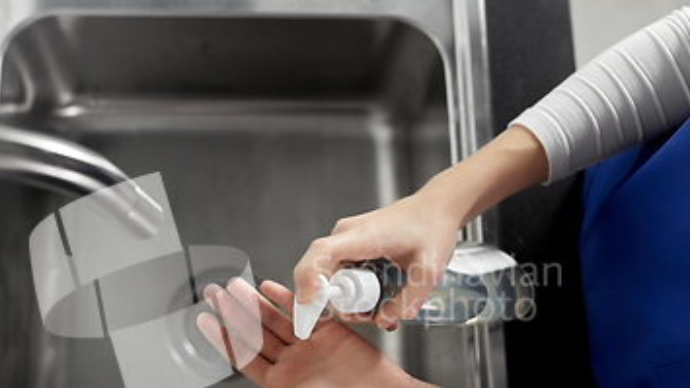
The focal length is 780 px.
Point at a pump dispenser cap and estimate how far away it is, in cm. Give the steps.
Location: (340, 297)
Opposite edges: (295, 322), (377, 277)
Size in pixels = sqrt((377 - 295)**2 + (322 - 277)**2) = 94 px
Real size ~ 5.6 cm
Distance = focal length * real size / size in pixels = 780 * 5.6 / 94 = 46.5 cm
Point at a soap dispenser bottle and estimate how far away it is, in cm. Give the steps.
Location: (447, 301)
Opposite edges: (295, 301), (531, 283)
Size in pixels = sqrt((531 - 295)**2 + (301 - 283)**2) = 237 px
Real size ~ 17.1 cm
Distance = focal length * real size / size in pixels = 780 * 17.1 / 237 = 56.3 cm
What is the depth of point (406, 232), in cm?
47.8
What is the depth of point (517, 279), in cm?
58.4
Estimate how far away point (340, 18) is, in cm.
62.7
